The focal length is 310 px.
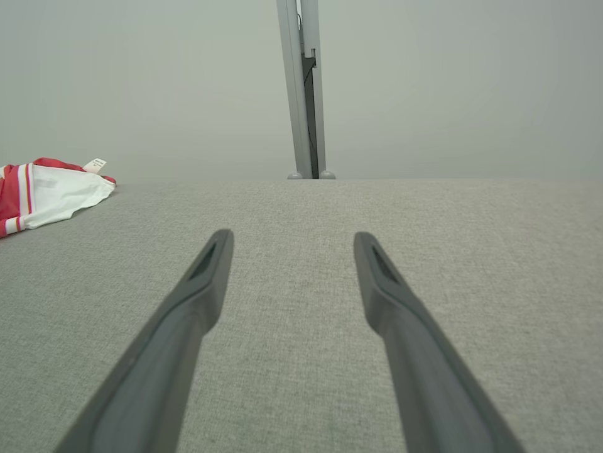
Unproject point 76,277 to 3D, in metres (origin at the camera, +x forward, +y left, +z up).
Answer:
(0.281, 0.209, -0.047)

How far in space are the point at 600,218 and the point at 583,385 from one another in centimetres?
21.0

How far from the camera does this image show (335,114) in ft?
2.173

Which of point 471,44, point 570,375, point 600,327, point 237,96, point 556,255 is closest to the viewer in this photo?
point 570,375

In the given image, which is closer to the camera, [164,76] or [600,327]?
[600,327]

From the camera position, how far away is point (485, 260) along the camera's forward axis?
0.251 meters

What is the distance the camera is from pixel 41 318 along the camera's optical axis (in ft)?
0.793

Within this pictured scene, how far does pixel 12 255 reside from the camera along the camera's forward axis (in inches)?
12.98

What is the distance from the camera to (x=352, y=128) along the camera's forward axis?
0.673 metres

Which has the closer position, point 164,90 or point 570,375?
point 570,375

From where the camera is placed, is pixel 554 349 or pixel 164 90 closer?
pixel 554 349

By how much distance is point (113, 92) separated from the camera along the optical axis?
0.716 m

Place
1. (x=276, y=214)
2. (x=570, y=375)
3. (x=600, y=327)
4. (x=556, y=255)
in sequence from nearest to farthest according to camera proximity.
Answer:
1. (x=570, y=375)
2. (x=600, y=327)
3. (x=556, y=255)
4. (x=276, y=214)

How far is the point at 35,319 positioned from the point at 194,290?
0.839 feet

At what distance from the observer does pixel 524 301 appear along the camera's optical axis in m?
0.214

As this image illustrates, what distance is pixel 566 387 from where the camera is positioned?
0.537 feet

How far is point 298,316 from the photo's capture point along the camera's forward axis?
0.724 ft

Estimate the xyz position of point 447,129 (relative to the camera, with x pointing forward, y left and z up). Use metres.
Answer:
(0.636, -0.301, 0.199)

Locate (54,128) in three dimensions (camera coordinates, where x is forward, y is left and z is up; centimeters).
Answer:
(79.6, 65.8, 26.3)

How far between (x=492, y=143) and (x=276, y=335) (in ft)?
2.093

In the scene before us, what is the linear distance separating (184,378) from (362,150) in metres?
0.680

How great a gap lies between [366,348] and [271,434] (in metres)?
0.073

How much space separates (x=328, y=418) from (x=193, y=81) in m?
0.705
